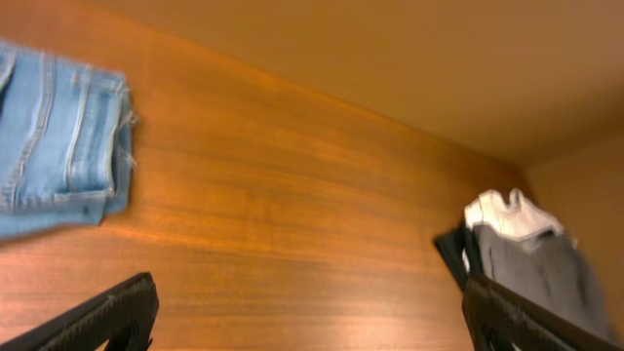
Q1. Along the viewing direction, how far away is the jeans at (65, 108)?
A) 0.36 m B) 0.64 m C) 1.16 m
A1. A)

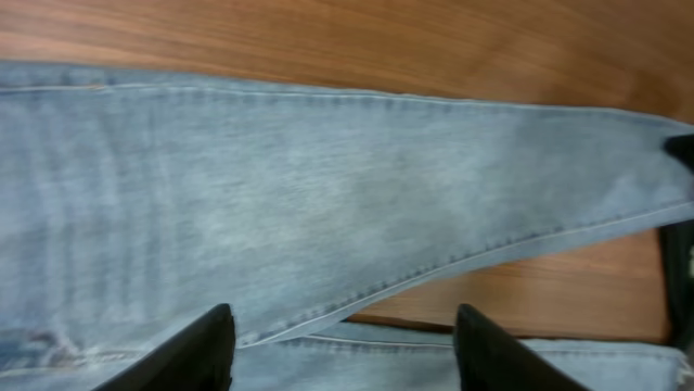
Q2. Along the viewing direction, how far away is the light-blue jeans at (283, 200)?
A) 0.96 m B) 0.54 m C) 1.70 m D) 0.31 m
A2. D)

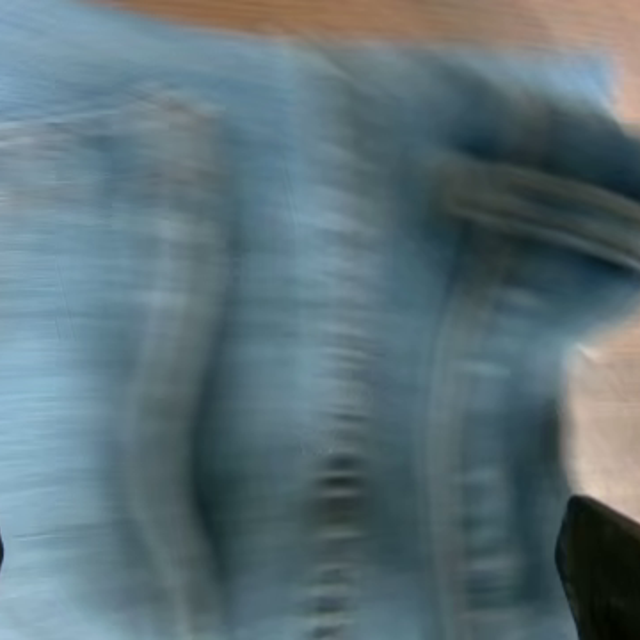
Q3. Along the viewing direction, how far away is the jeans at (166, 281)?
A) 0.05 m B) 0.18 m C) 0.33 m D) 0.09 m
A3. B)

